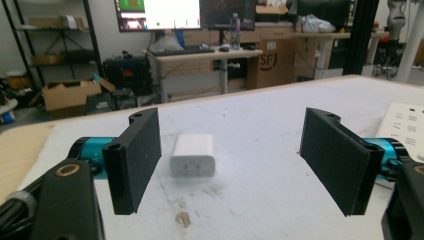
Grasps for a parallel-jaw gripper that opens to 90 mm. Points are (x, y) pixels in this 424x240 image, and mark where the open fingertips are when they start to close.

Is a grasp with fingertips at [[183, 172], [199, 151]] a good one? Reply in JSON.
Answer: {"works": false, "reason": "too_narrow"}

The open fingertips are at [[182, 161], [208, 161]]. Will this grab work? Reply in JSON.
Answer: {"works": false, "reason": "too_narrow"}

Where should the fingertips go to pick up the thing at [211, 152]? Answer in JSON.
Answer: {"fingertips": [[166, 161], [224, 160]]}

